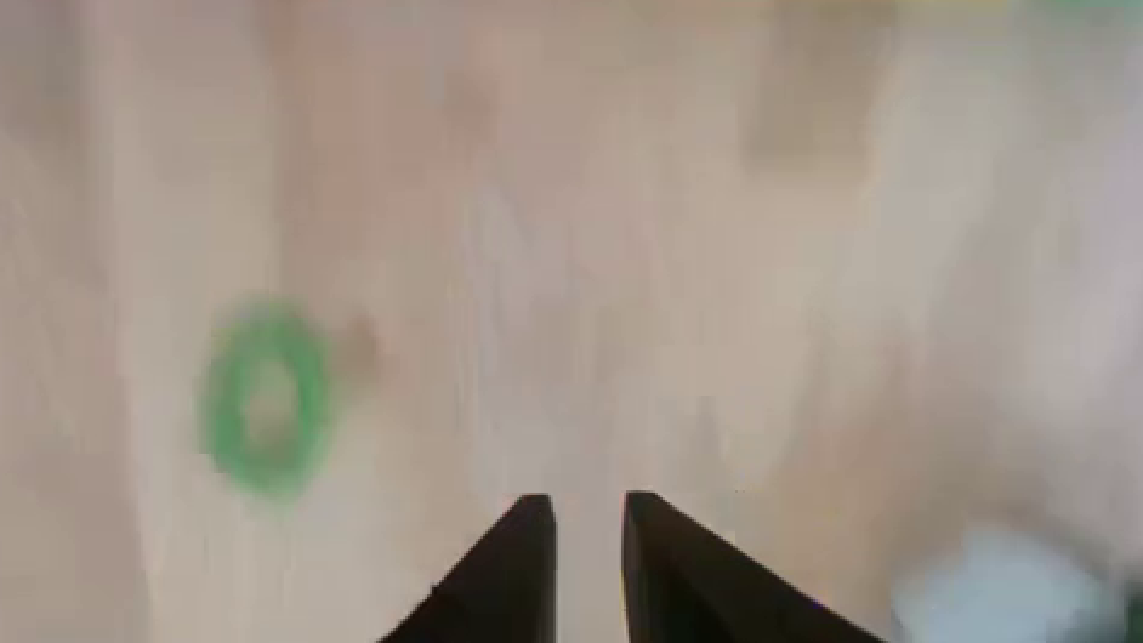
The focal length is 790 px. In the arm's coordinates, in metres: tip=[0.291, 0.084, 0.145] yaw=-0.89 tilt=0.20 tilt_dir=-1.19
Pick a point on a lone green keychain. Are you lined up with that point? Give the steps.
Lone green keychain: pixel (265, 399)
Where the gripper would land: (454, 262)
Error right in the image ≈ -0.060 m
Error up in the image ≈ -0.040 m
Image right, in the arm's axes = (cos(yaw), sin(yaw)) = (cos(-0.89), sin(-0.89)) = (0.629, -0.777)
Image up, in the arm's axes = (-sin(yaw), cos(yaw)) = (0.777, 0.629)
Move = error right * image right + error up * image up = -0.060 * (0.629, -0.777) + (-0.040) * (0.777, 0.629) = (-0.069, 0.021) m
Goal = tip + move = (0.291, 0.084) + (-0.069, 0.021) = (0.222, 0.105) m
Length of the move = sqrt((-0.069)^2 + 0.021^2) = 0.072 m
Lined up (within 0.02 m)? 0.072 >= 0.02, so no
